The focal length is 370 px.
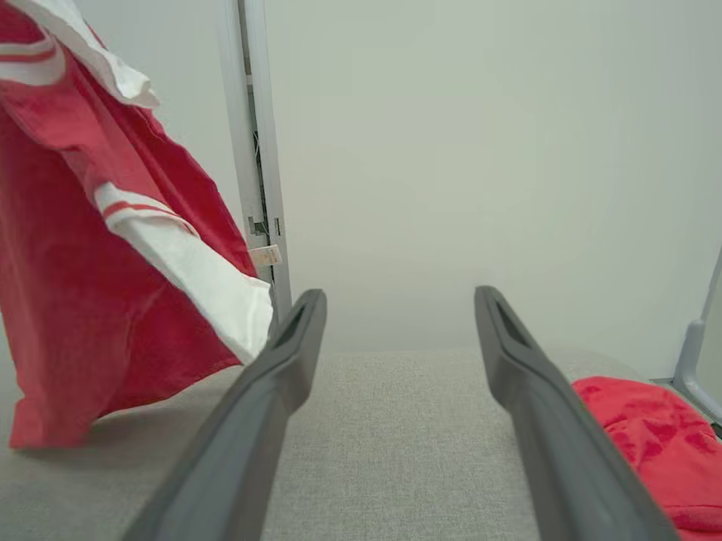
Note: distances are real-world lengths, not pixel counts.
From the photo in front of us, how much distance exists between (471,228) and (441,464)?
0.523m

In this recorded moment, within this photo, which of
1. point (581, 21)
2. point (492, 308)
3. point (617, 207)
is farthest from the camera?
point (617, 207)

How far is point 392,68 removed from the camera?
2.158ft

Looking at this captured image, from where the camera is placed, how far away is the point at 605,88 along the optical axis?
0.661 metres

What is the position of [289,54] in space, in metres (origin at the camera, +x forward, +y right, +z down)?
(0.655, -0.126, -0.382)

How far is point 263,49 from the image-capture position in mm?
656

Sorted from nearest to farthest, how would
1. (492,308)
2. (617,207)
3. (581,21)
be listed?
(492,308), (581,21), (617,207)

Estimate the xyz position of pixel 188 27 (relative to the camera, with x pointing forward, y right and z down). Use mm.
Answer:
(652, -301, -426)

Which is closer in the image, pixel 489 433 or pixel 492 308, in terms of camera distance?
pixel 492 308

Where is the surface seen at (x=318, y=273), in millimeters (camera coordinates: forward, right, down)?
(774, -86, 6)

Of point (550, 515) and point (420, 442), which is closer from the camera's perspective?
point (550, 515)

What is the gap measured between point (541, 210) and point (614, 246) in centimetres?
19.4

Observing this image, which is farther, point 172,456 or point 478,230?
point 478,230

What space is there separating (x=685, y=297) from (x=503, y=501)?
2.730ft

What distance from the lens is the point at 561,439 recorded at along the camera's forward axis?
0.062m

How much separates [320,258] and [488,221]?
13.78 inches

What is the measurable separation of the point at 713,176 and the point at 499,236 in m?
0.476

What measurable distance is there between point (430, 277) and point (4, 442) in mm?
659

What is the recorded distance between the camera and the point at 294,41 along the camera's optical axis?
648 millimetres

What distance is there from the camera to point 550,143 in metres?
0.692

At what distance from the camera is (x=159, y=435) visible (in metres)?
0.362

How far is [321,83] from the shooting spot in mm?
667

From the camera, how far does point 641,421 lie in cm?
29.2
